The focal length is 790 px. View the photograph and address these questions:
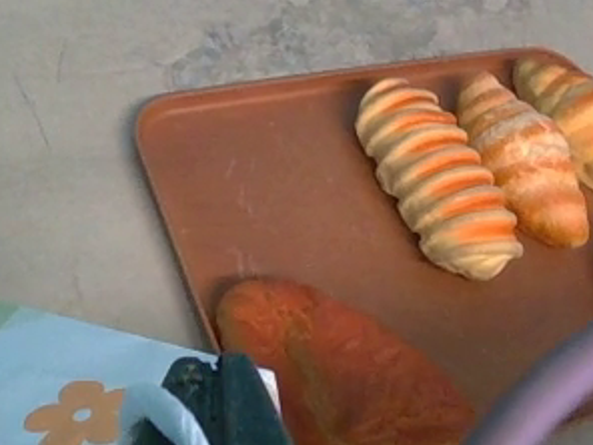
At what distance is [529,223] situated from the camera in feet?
1.743

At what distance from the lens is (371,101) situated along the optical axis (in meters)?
0.529

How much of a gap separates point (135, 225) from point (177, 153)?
0.060m

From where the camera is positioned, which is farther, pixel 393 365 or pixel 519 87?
pixel 519 87

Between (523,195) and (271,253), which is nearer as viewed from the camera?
(271,253)

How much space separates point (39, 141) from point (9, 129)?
0.067 ft

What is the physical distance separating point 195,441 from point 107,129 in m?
0.441

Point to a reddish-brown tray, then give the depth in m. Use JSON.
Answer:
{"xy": [253, 175], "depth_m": 0.503}

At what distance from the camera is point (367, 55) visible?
1.991 feet

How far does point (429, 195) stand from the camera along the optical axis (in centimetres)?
49.3

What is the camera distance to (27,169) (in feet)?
1.499

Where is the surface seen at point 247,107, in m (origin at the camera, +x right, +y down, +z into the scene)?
(-0.034, -0.079, 0.533)

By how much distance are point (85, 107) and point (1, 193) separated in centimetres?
8.6

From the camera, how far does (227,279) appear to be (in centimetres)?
45.5

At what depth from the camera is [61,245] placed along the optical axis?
17.19 inches

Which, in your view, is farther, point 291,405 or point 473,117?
point 473,117

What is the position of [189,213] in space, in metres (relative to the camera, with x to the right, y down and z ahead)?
(-0.065, -0.006, 0.472)

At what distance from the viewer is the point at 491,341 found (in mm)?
489
